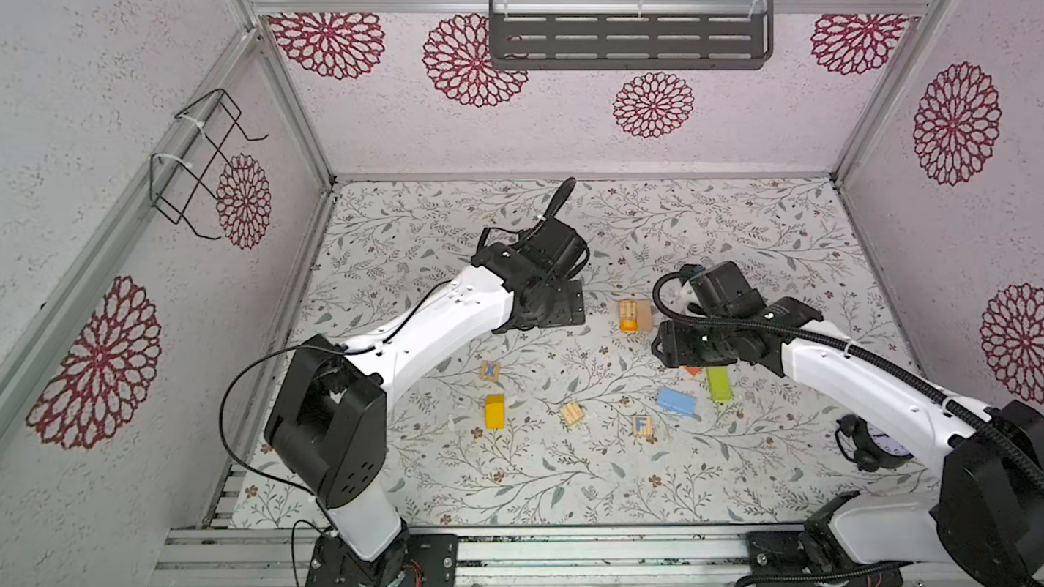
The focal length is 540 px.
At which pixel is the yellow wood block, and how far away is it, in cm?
(495, 406), 88.4 cm
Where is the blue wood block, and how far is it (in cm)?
(668, 399), 90.2 cm
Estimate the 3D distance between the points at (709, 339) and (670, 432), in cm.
23.6
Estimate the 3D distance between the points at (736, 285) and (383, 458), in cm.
43.9
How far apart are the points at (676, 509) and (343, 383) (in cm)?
55.3
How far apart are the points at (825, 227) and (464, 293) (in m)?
0.89
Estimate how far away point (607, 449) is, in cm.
86.0
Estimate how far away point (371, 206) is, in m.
1.19
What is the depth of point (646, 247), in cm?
112.0
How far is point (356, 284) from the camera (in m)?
1.06
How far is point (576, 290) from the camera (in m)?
0.81
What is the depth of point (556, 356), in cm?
96.4
